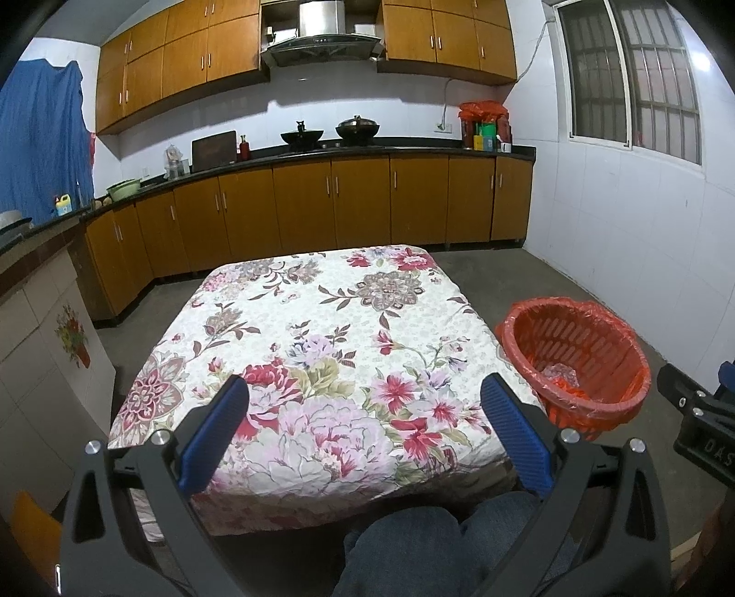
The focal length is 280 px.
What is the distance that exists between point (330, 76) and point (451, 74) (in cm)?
99.4

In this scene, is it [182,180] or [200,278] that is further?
[200,278]

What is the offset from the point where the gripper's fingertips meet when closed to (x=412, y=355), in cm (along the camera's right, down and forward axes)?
(6.1, 3.9, 23.1)

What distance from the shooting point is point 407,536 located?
0.21 metres

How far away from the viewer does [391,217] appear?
6.097 feet

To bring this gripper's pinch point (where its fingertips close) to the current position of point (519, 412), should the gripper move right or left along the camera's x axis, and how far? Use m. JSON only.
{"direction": "right", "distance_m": 0.052}

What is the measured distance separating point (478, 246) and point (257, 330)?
2048mm

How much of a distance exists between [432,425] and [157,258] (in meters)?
2.25

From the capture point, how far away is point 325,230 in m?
1.84

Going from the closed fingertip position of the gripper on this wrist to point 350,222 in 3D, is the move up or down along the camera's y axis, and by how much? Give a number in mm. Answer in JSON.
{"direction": "up", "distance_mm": 548}

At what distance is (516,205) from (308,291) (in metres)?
2.01

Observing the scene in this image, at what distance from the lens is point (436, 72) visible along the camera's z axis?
1.70 metres

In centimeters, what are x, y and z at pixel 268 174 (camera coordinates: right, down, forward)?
(-62.1, -80.1, 160.2)

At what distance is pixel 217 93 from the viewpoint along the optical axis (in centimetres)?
163.6

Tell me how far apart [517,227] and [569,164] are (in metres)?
0.72

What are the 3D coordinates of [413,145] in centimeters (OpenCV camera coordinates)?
(40.6, -130.1, 211.3)

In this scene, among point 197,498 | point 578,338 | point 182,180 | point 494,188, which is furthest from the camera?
point 494,188

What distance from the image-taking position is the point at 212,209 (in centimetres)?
164.0

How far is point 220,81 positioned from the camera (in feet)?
4.59

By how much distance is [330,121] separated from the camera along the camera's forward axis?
6.358ft

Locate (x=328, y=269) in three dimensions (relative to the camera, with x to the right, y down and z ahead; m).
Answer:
(-0.082, -0.067, 0.617)

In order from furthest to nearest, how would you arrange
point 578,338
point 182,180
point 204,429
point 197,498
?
point 182,180 → point 578,338 → point 197,498 → point 204,429

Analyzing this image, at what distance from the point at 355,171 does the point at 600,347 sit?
5.429 feet

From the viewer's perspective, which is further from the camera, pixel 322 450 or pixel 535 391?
pixel 535 391

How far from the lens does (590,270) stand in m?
1.38

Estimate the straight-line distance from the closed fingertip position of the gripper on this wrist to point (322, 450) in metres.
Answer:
0.17
